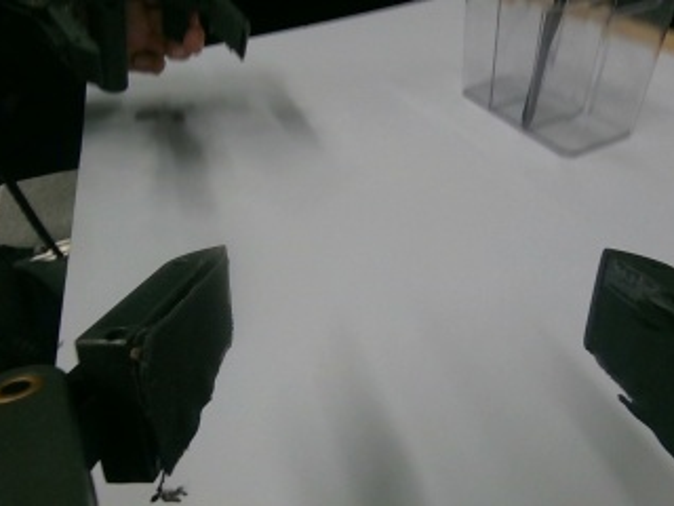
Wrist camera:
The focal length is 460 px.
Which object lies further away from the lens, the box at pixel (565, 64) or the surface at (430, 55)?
The surface at (430, 55) lies farther out.
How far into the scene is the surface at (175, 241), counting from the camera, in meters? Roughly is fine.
0.28 m from the camera.
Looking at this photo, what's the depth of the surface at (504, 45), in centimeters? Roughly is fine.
It's roughly 31 cm from the lens.
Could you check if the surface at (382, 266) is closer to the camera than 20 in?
Yes
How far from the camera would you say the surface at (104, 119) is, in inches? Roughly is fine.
About 17 in from the camera.
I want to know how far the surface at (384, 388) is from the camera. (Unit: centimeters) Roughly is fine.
Roughly 19 cm.
